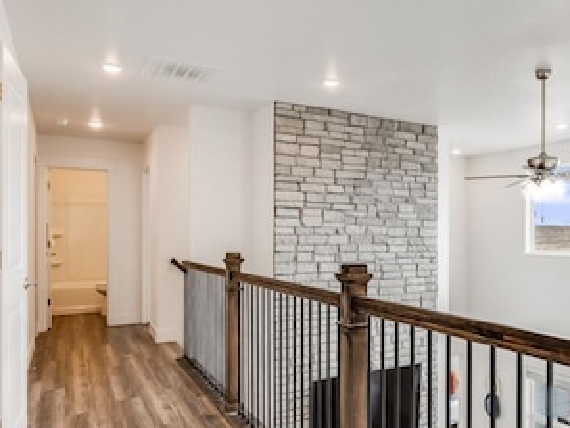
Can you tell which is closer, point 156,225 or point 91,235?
point 156,225

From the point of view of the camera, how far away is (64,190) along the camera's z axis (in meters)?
9.30

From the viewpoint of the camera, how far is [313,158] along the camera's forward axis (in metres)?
5.32

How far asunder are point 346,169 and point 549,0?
3.02 metres

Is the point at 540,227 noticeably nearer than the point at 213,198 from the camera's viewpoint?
No

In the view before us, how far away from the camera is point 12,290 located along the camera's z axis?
2715 millimetres

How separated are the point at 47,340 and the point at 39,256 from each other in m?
1.03

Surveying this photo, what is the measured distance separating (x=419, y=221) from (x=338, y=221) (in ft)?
3.78

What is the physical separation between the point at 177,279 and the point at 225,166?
1427mm

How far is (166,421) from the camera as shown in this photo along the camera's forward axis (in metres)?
3.43

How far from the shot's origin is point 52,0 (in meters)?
3.20

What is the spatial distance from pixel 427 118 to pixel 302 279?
2.34 metres

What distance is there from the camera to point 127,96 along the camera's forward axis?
5333 mm

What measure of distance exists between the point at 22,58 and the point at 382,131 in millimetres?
3422

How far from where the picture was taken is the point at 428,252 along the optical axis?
594 centimetres

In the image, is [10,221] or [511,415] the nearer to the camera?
[10,221]

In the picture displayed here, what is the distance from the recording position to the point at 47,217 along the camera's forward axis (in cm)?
707

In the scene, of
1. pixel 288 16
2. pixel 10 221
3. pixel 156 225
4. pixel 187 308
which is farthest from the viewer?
pixel 156 225

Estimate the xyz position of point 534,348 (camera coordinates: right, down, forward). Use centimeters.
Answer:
(64, 34, 117)

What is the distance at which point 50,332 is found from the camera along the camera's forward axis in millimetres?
6875

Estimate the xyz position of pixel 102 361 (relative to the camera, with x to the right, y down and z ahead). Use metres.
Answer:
(-1.70, 1.46, 5.17)

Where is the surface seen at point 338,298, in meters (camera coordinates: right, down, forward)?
(0.25, 0.38, 2.18)

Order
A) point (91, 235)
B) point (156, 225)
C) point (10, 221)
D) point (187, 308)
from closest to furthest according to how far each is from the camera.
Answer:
point (10, 221) → point (187, 308) → point (156, 225) → point (91, 235)
